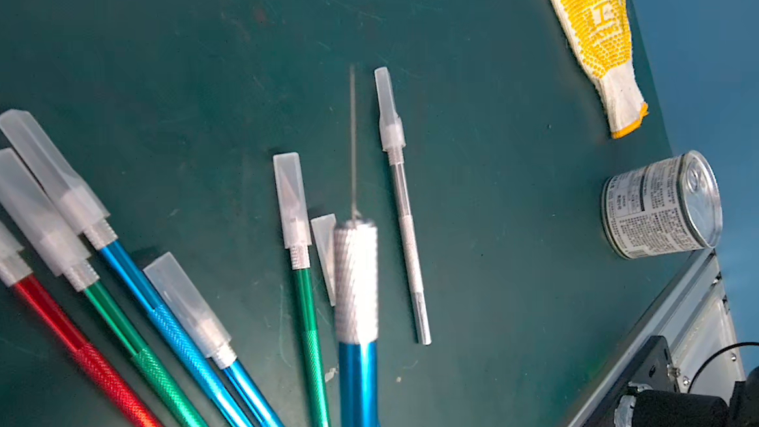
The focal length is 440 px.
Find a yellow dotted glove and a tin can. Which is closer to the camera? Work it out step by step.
Yellow dotted glove: at (585, 1), depth ≈ 37.5 cm
Tin can: at (664, 208), depth ≈ 34.0 cm
Depths: 34.0 < 37.5
Answer: tin can
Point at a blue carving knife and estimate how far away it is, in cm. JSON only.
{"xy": [357, 387], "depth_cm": 8.5}
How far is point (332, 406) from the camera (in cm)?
20.5
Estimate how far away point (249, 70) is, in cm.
19.6
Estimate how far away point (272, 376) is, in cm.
19.0
